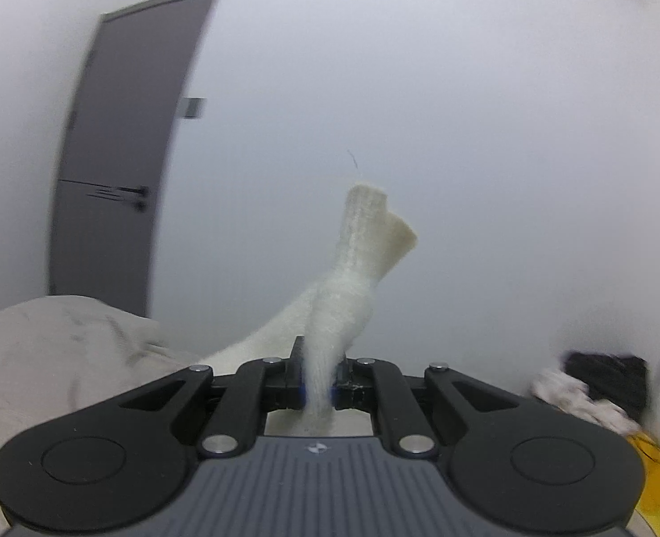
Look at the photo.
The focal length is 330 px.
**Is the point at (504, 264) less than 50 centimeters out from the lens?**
no

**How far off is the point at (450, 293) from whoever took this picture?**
approximately 108.4 centimeters

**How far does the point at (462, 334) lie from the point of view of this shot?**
approximately 108.6 centimeters

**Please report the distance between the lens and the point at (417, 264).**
approximately 110.7 centimeters

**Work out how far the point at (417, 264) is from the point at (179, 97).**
approximately 127.1 centimeters

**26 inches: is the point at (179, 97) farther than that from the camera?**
yes

